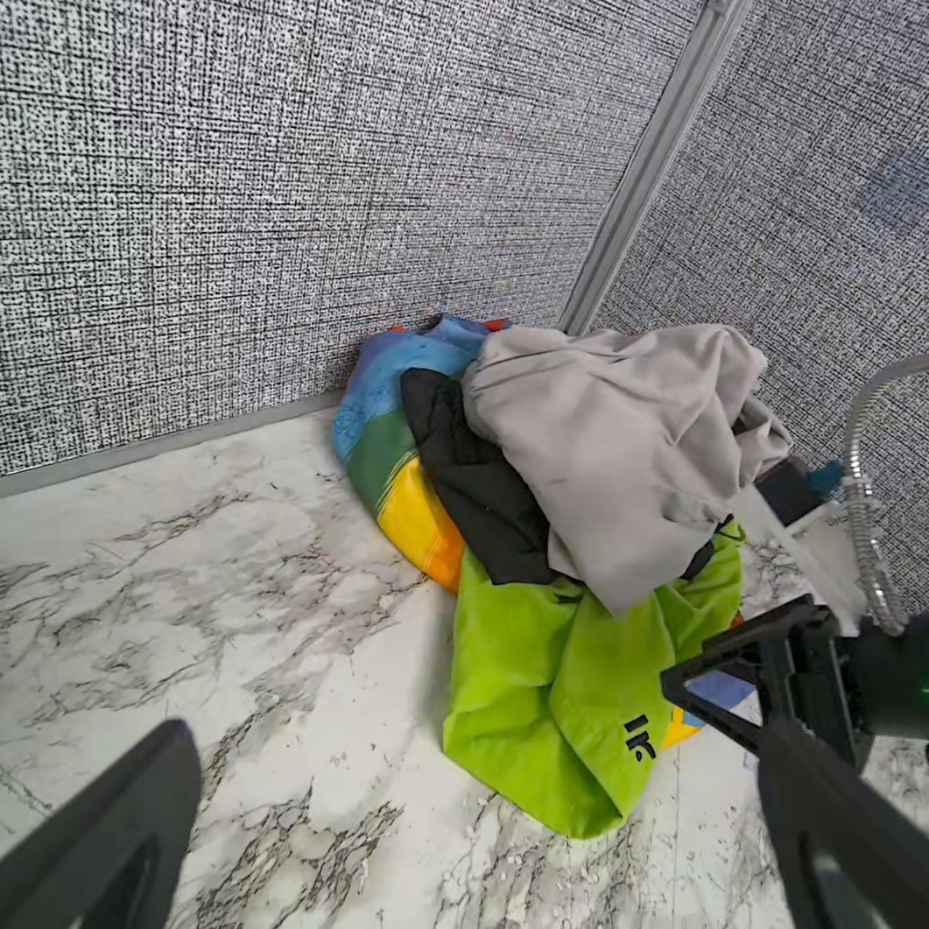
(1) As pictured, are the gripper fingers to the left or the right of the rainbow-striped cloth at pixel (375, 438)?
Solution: Right
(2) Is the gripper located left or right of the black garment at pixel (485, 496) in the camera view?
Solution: Left
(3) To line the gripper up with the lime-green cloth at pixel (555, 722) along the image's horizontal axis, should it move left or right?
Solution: Right
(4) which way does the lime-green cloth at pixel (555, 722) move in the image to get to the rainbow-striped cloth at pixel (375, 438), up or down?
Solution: Up
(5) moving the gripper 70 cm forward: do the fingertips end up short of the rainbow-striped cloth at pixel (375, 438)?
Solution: No
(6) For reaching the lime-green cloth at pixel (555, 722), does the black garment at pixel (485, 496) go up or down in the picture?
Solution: Down
